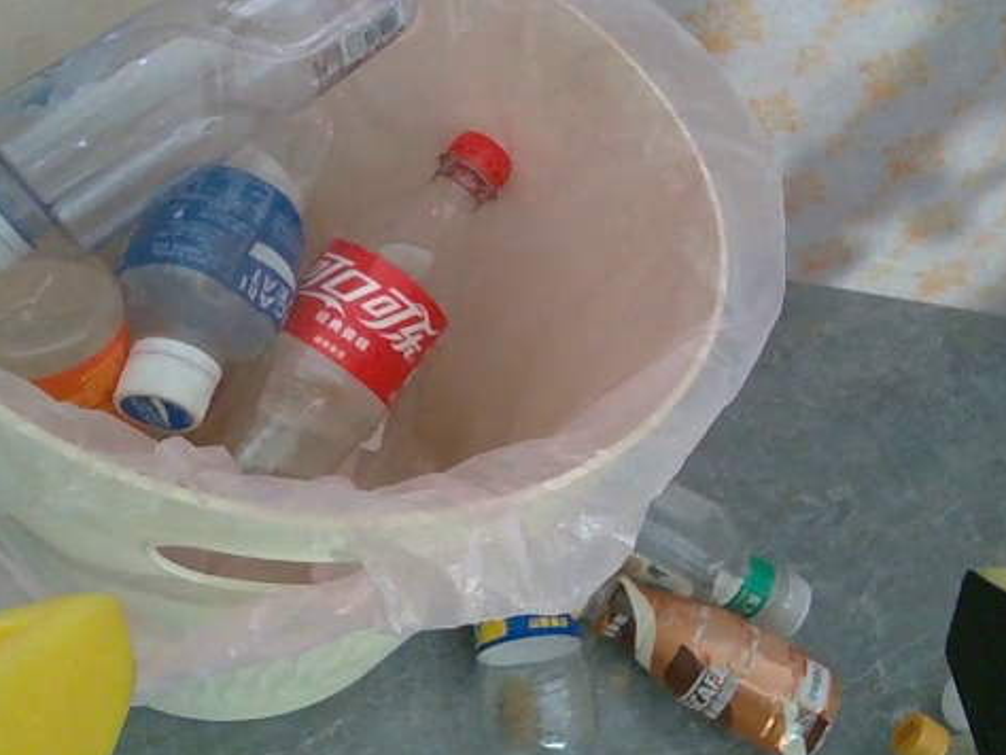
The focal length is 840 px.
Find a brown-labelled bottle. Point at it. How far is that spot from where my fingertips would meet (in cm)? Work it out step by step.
Where the fingertips would meet: at (537, 613), depth ≈ 9.4 cm
Brown-labelled bottle: at (729, 669), depth ≈ 45.9 cm
Forward = object depth - fingertip depth = 45.9 - 9.4 = 36.5 cm
Right of the fingertips ≈ 11.1 cm
Down from the fingertips ≈ 16.7 cm
Straight-line distance = √(forward² + right² + down²) = √(36.5² + 11.1² + 16.7²) = 41.6 cm
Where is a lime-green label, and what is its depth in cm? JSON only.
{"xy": [756, 588], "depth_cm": 50.6}
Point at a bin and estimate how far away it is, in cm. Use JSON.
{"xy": [618, 293], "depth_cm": 33.9}
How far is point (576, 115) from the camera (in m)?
0.35
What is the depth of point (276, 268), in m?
0.31
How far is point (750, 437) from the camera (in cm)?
63.8
